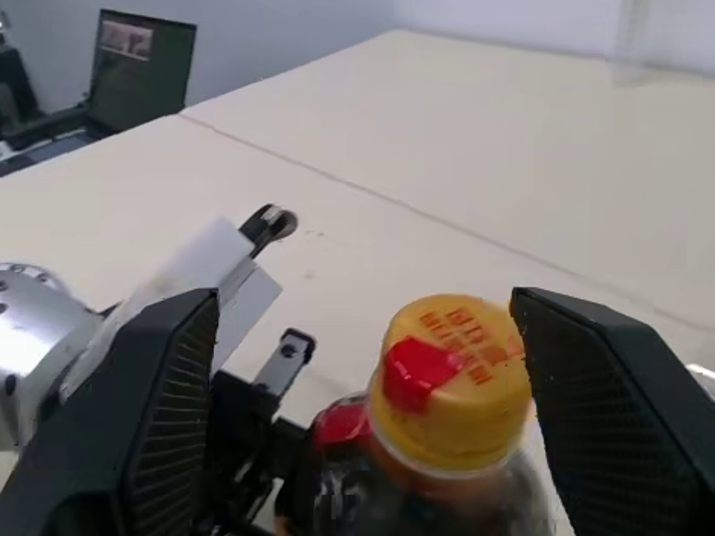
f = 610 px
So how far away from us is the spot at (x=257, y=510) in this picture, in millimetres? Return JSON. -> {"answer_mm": 195}
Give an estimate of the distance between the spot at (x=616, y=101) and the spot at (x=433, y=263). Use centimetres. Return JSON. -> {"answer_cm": 32.3}
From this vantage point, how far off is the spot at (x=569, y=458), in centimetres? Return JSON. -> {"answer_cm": 8.4}
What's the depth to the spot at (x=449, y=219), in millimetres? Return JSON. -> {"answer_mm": 451}
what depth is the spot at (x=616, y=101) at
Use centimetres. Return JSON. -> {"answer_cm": 60.1}
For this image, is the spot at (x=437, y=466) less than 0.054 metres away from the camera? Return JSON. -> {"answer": false}
